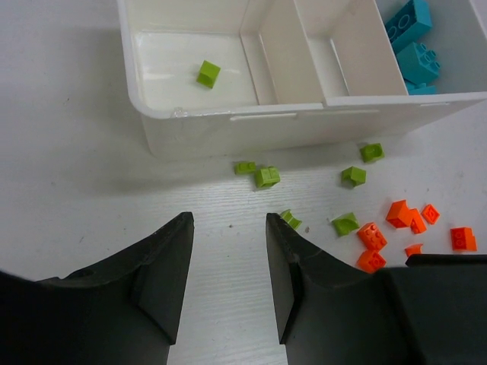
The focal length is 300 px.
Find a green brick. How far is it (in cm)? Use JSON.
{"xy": [242, 167], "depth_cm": 25.0}
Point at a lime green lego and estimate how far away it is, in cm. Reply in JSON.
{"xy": [208, 71], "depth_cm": 25.6}
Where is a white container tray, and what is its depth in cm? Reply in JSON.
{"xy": [310, 76], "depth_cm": 23.3}
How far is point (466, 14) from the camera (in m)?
0.277
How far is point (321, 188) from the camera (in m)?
0.281
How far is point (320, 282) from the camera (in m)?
0.062
